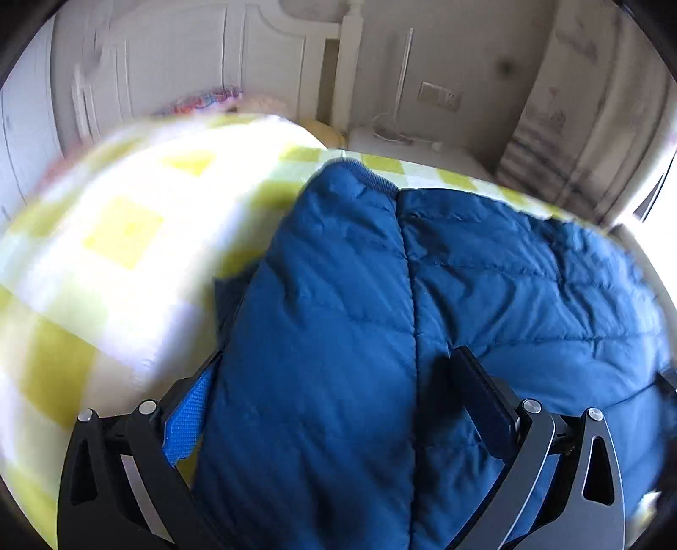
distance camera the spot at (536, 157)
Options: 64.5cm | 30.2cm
64.5cm

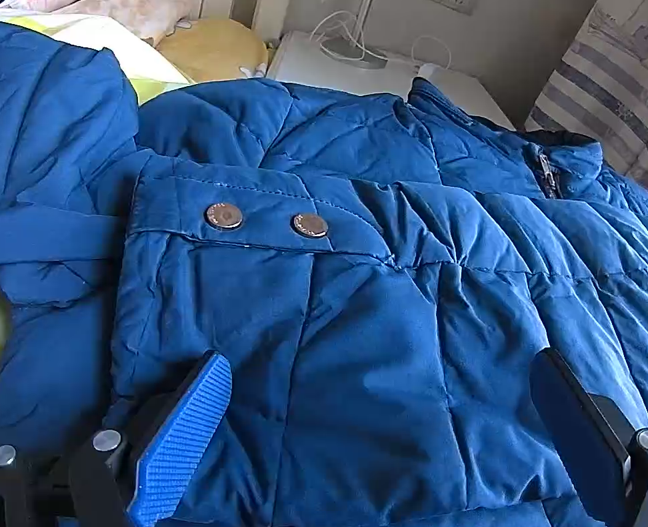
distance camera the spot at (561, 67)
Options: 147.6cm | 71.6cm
71.6cm

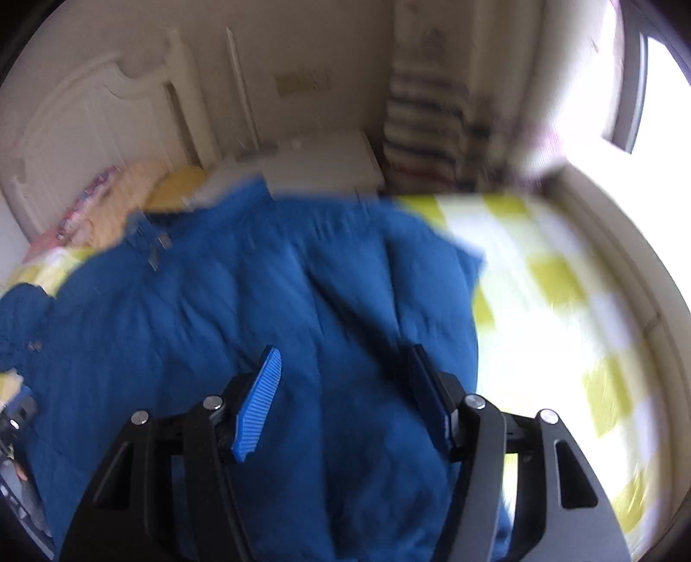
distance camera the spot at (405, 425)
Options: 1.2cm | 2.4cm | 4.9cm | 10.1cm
10.1cm

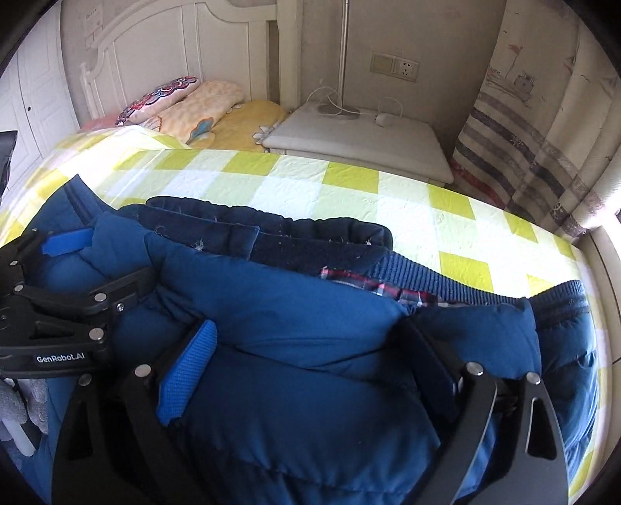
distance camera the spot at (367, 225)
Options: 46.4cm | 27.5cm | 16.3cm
16.3cm

